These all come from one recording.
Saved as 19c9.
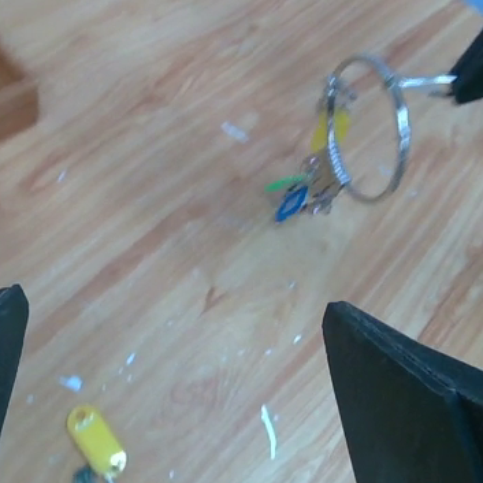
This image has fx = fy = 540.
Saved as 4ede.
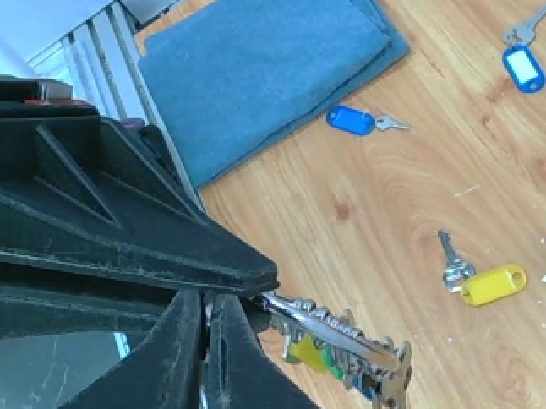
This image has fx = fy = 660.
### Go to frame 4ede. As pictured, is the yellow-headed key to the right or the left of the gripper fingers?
Right

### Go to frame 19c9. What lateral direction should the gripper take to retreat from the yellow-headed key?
Right

